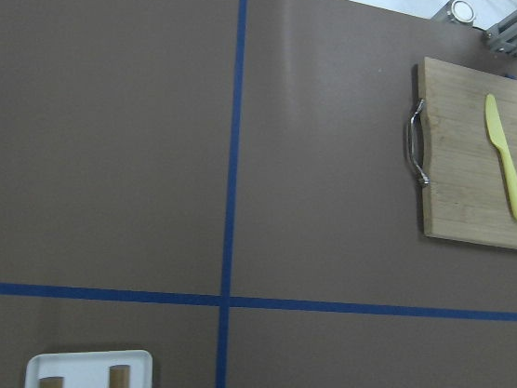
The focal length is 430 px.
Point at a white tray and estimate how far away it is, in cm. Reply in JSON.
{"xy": [83, 369], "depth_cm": 38.6}
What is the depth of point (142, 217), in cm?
43.7
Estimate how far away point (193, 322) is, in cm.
42.4
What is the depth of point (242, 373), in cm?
42.3
